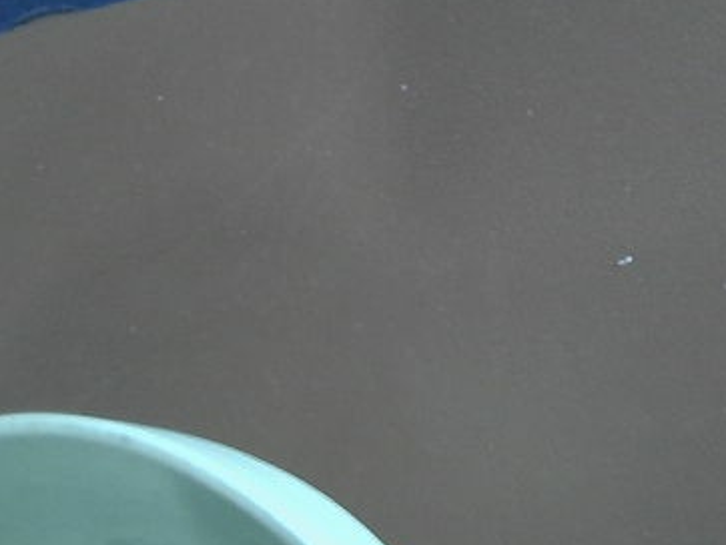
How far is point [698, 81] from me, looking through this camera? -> 18.1 cm
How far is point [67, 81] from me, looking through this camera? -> 23.0 cm
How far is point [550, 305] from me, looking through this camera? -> 19.2 cm
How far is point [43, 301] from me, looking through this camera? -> 23.4 cm
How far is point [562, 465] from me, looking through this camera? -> 19.1 cm
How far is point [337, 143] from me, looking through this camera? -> 20.7 cm
